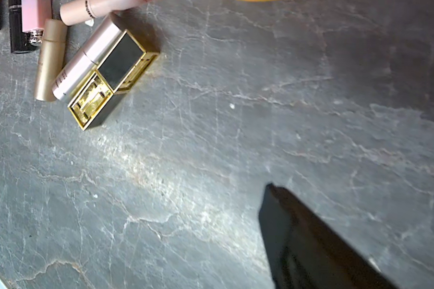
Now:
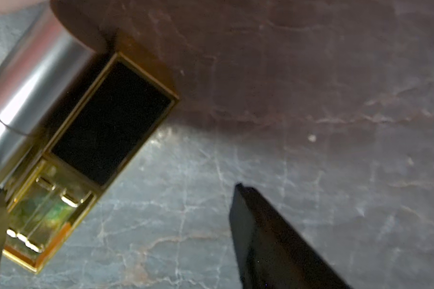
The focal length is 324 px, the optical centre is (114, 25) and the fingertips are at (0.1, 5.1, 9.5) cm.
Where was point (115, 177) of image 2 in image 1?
[123, 90]
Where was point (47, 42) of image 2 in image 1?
[106, 26]
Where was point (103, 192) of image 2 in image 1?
[119, 101]
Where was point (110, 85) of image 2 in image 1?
[122, 43]
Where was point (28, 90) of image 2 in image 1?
[96, 44]
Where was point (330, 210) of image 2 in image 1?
[246, 161]
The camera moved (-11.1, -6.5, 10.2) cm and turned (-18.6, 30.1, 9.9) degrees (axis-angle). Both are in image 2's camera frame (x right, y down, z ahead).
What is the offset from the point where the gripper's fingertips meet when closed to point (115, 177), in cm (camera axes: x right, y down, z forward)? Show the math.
Match in image 1: (123, 90)
Lens distortion: small
Without the rotation = (123, 90) rotated by (18.6, -30.1, -9.9) degrees = (-58, -3)
Disparity in y = -3 - 177 = -180 px
Pixels from centre = -3 - 25 = -28 px
Depth = (focal length * move down - pixels from centre * move ahead) / disparity = (324 * (-6.5) - (-28) * 10.2) / (-180) = (-2106 - (-285.6)) / (-180) = -1820.4 / (-180) = 10.1 cm
Right of the camera: about 0.0 cm
Down from the camera: about 4.4 cm
Offset = (right, down, depth) - fingertips = (0.0, 4.4, 10.1) - (0.1, 5.1, 9.5) = (-0.1, -0.7, 0.6) cm
Between the fingers? maybe
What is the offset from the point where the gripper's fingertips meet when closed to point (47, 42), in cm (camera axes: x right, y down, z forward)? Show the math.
Match in image 1: (106, 26)
Lens distortion: small
Without the rotation = (106, 26) rotated by (18.6, -30.1, -9.9) degrees = (-102, -76)
Disparity in x = -102 - 47 = -149 px
Pixels from centre = -102 - 114 = -216 px
Depth = (focal length * move right - pixels from centre * move ahead) / disparity = (324 * (-11.1) - (-216) * 10.2) / (-149) = (-3596.4 - (-2203.2)) / (-149) = -1393.2 / (-149) = 9.4 cm
Right of the camera = (x - centre x) * depth / focal length = (47 - 114) * 9.4 / 324 = -1.9 cm
Down from the camera = (y - centre y) * depth / focal length = (42 - 25) * 9.4 / 324 = 0.5 cm
Offset = (right, down, depth) - fingertips = (-1.9, 0.5, 9.4) - (0.1, 5.1, 9.5) = (-2.0, -4.6, -0.1) cm
Between the fingers? no
